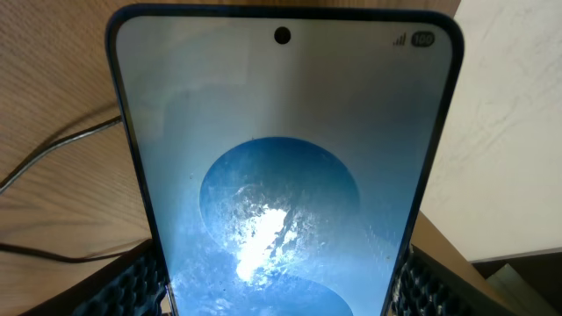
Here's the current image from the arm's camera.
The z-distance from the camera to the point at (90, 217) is 29.8 cm.
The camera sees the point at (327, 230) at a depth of 8.2 cm.
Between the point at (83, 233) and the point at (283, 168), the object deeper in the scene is the point at (83, 233).
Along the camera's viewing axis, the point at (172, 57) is 6.4 cm out.
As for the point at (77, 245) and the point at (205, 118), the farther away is the point at (77, 245).
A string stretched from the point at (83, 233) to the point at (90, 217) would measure 3.3 cm.
